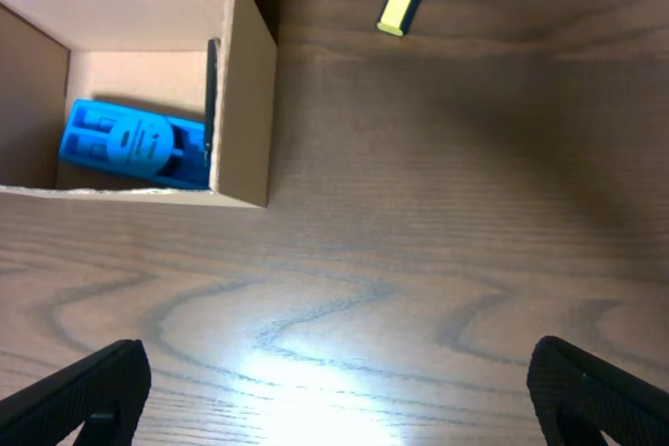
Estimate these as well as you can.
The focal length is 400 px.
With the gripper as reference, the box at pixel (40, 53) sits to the left.
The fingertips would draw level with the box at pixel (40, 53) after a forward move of 11 inches.
